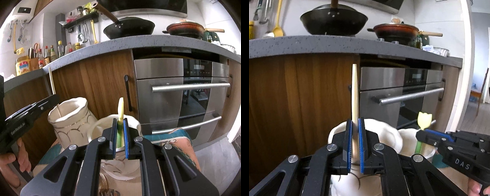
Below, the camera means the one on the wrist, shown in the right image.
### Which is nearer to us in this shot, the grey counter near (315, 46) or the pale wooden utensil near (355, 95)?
the pale wooden utensil

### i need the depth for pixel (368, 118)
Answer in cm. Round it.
45 cm

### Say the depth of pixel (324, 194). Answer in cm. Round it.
5 cm

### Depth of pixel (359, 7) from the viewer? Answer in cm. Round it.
84 cm

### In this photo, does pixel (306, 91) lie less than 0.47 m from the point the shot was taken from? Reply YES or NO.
YES

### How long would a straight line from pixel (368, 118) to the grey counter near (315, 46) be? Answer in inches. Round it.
12 in

